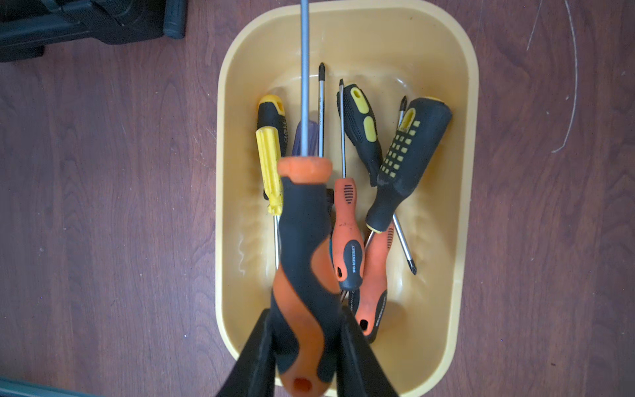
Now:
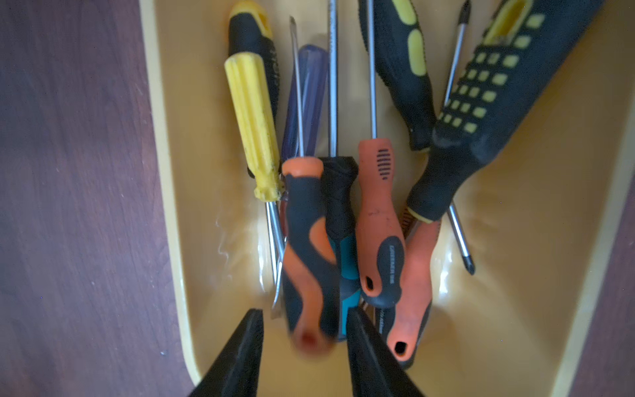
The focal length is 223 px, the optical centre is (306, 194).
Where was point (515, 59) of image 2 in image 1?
[410, 140]
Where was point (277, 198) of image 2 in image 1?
[281, 212]
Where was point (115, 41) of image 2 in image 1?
[184, 108]
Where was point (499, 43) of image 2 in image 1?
[403, 131]
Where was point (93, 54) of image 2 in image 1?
[169, 116]
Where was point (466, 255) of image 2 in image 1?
[409, 259]
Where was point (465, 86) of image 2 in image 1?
[391, 151]
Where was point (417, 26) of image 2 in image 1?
[369, 114]
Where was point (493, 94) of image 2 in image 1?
[402, 157]
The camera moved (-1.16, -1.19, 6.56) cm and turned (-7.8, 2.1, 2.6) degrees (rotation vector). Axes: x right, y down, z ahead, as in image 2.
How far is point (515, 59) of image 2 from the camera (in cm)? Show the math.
Match in image 1: (410, 140)
Lens distortion: small, but non-square pixels can throw off triangulation
Estimated depth ~ 7.7 cm
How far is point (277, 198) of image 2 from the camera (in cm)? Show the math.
Match in image 1: (281, 212)
Lens distortion: small
Without the rotation = (281, 212) rotated by (7.8, -2.1, -2.6) degrees = (273, 183)
Parallax in y = 183 - 198 = -15 px
Pixels from centre = 183 - 194 = -11 px
Depth = (focal length * move down - pixels from centre * move ahead) / parallax = (223 * (-1.19) - (-11) * 6.56) / (-15) = (-265.37 - (-72.16)) / (-15) = -193.21 / (-15) = 12.9 cm
